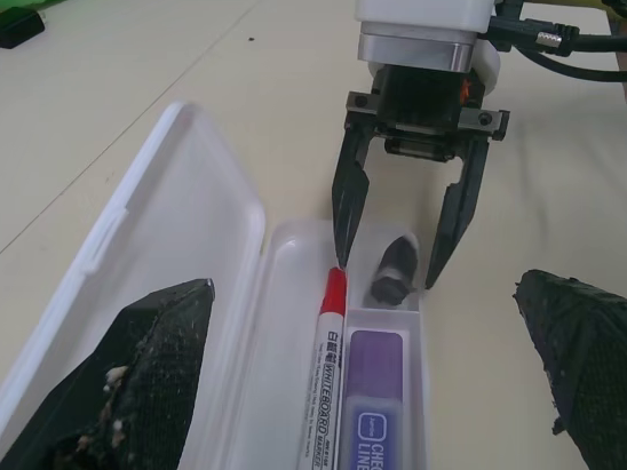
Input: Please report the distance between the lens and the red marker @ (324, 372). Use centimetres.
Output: around 19.8 cm
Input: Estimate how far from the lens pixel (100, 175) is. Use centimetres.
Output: around 36.2 cm
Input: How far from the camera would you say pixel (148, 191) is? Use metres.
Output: around 0.178 m
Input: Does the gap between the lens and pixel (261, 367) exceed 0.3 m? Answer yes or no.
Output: no
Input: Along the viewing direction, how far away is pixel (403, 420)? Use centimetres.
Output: around 19.9 cm
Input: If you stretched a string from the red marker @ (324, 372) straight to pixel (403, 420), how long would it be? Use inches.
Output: around 1.6 in
